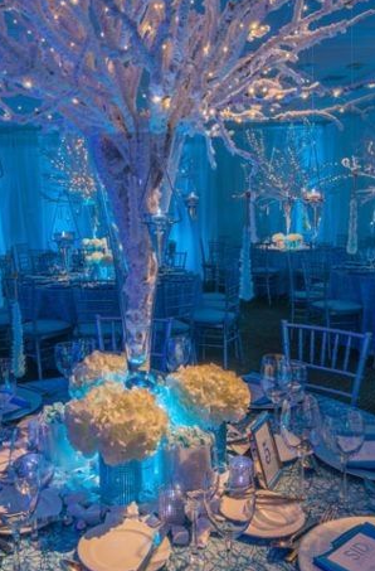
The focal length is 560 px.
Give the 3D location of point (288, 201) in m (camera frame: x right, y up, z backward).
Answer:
(1.92, 1.64, -10.86)

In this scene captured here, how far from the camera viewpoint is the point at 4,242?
12631 millimetres

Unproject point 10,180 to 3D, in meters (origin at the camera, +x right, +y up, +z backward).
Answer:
(-4.08, 2.41, -12.41)

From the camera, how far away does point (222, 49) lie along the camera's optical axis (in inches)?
61.8

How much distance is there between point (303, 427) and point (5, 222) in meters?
12.0

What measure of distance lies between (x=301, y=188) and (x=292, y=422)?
9704 millimetres

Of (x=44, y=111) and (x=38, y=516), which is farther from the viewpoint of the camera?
(x=44, y=111)

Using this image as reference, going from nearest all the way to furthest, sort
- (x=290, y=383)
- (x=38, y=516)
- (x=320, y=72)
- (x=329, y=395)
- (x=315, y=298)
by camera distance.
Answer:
(x=38, y=516), (x=290, y=383), (x=329, y=395), (x=315, y=298), (x=320, y=72)

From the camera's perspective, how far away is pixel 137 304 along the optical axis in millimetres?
1708

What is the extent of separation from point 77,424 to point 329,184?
38.0ft

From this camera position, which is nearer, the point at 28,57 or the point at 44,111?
the point at 28,57

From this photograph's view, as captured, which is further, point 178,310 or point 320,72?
point 320,72

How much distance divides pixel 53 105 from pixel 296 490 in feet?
4.10

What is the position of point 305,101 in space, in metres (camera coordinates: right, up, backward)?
(2.03, 3.22, -9.78)

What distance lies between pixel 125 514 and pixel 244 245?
8861 millimetres

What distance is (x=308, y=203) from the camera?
33.2ft

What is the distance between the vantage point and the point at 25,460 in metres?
1.29

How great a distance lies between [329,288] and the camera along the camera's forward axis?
22.4ft

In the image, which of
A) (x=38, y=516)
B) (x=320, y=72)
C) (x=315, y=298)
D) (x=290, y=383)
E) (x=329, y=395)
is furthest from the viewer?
(x=320, y=72)

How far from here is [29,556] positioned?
1.22 metres

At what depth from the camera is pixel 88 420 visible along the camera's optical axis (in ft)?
4.25

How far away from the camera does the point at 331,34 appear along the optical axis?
1761mm

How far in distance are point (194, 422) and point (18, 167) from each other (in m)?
12.1
